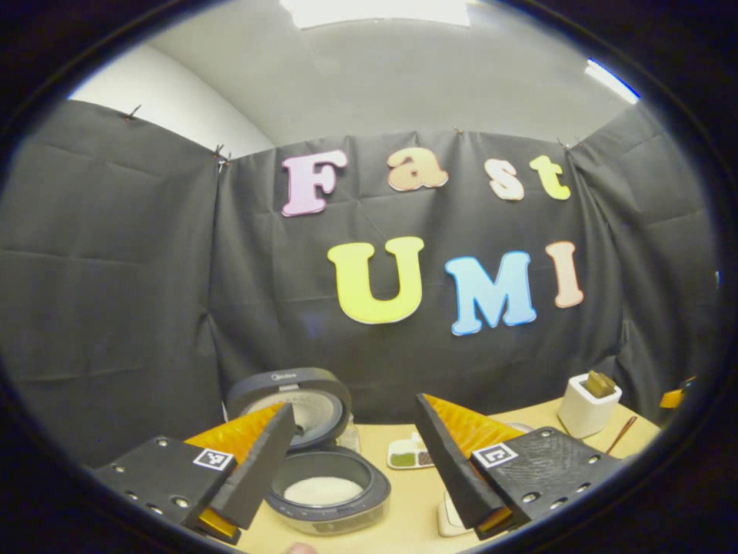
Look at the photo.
Measure how far the rice cooker @ 325,462 and the spot at pixel 505,353 are from each other.
Answer:
775 mm
Estimate how far from the lens the rice cooker @ 325,462 is.
Answer:
349 mm
Tell me the distance from the camera to the spot at pixel 516,275.
Answer:
849 mm
Let me know whether the spot at pixel 505,353 is farther from the camera than 500 mm. Write 1 for yes and 0 for no.
Answer:
1
How far are the spot at pixel 493,258 and the spot at pixel 424,271 from each other?
Answer:
291 mm
From where this photo was taken, how far away is the spot at pixel 168,329?
Answer:
657 mm
